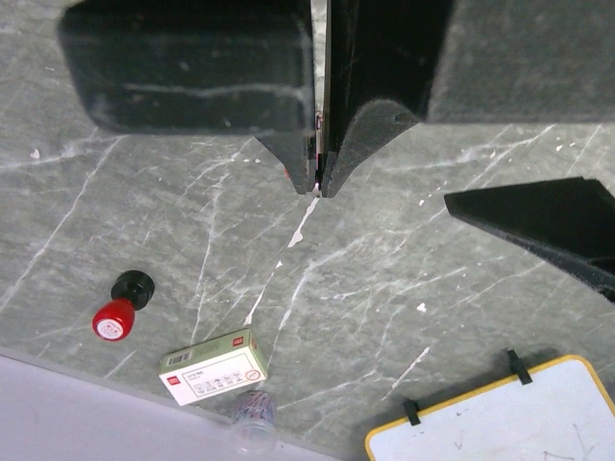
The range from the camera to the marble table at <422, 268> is 0.428 m.
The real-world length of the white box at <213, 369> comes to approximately 0.117 m.
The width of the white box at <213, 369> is 0.062 m.
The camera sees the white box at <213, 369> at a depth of 0.429 m.
